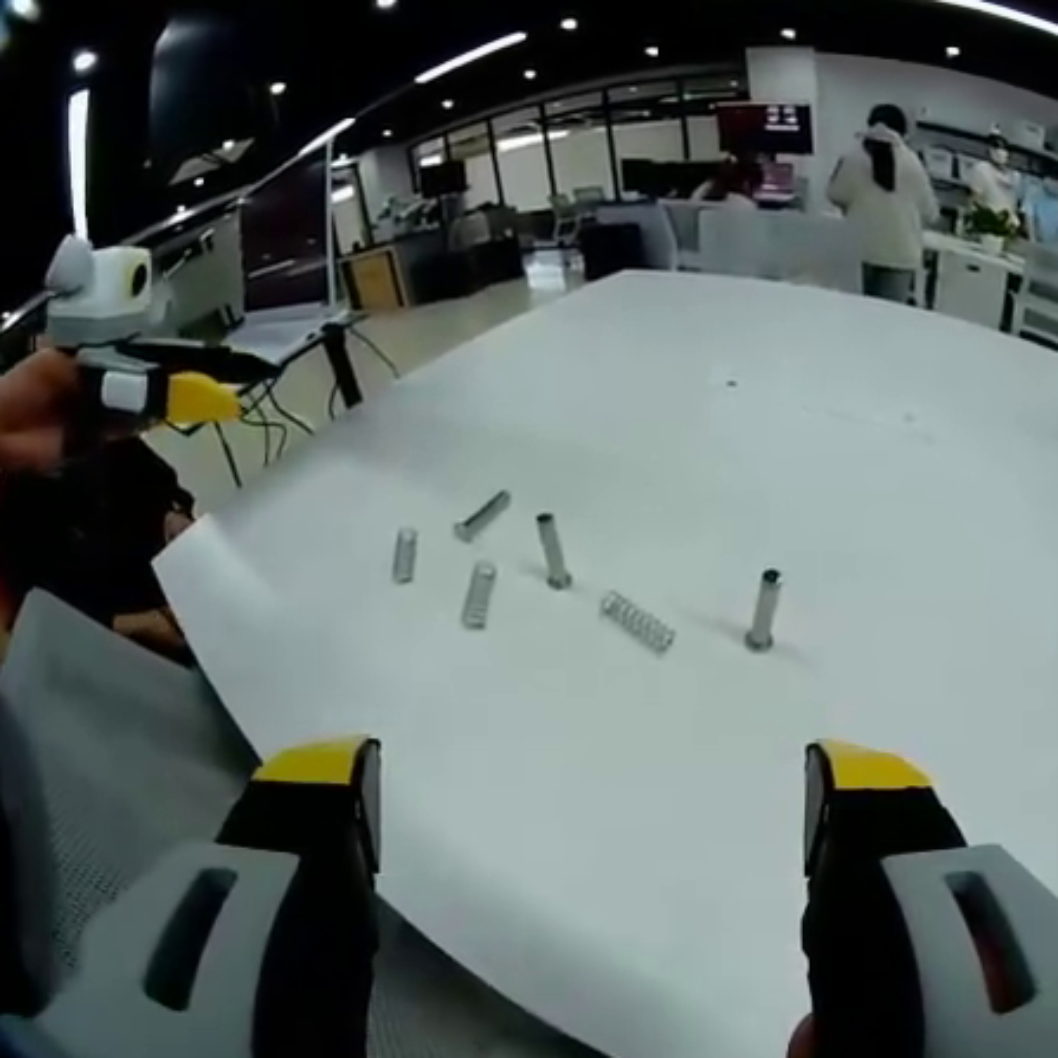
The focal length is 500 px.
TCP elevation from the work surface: 122 mm.
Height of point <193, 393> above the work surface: 203 mm.
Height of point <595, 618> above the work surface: 0 mm.
